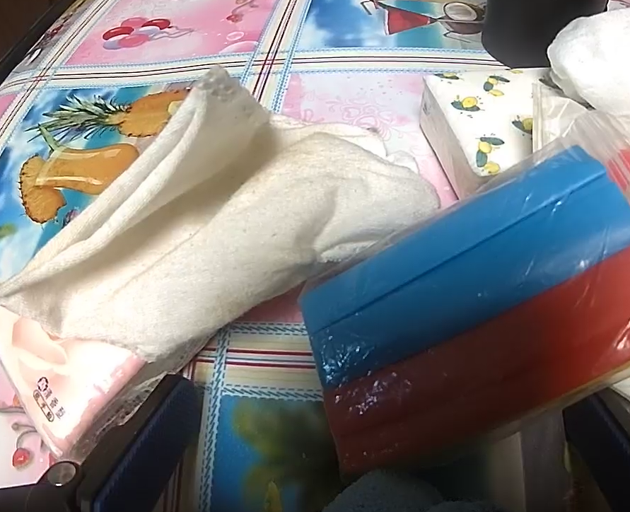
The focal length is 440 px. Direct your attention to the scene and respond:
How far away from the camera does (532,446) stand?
100 mm

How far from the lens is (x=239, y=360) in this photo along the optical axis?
4.95 inches

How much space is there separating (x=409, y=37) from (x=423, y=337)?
7.01 inches

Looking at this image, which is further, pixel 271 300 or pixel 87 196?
pixel 87 196

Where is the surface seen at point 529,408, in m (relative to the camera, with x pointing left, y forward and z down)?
(-0.042, 0.076, 0.031)

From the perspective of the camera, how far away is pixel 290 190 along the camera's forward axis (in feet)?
0.370

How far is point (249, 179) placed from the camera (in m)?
0.116

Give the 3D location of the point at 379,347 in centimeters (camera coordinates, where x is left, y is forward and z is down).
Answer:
(-1.4, 9.5, 2.0)

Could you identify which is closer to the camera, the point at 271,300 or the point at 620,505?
the point at 620,505

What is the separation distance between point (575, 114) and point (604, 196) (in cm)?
4.2

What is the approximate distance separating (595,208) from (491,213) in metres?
0.023

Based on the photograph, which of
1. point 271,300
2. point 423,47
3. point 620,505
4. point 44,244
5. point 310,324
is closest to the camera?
point 620,505

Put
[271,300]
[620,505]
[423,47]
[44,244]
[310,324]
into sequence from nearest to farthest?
1. [620,505]
2. [310,324]
3. [271,300]
4. [44,244]
5. [423,47]

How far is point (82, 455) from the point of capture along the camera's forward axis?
10.0cm

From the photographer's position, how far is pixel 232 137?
10.6 centimetres

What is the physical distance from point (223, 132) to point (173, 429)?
0.245 feet

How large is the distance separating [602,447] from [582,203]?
57mm

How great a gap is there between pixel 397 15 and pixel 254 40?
83mm

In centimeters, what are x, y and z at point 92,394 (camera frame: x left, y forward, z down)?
(5.9, 9.9, 3.5)

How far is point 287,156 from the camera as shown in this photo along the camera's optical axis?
119mm

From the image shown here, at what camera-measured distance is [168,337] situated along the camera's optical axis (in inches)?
4.05

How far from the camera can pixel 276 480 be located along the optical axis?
106mm
